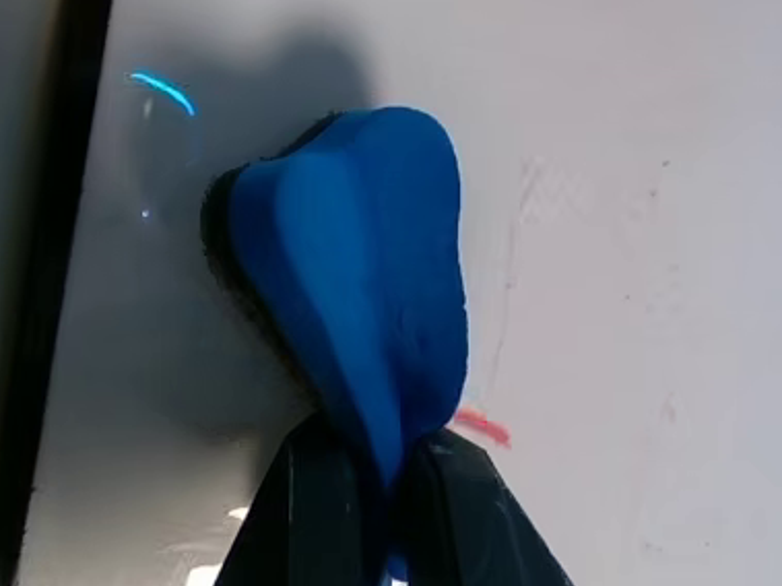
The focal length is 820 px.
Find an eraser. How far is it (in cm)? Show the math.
Location: (362, 296)
Endpoints: (289, 146), (465, 377)
Span in the image = sqrt((465 - 289)**2 + (377 - 146)**2) = 290 px
True span ~ 4.1 cm
Distance from the camera = focal length * true span / span in the image = 820 * 4.1 / 290 = 11.6 cm
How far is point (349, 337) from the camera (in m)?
0.107
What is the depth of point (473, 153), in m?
0.133
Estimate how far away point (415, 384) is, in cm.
11.4
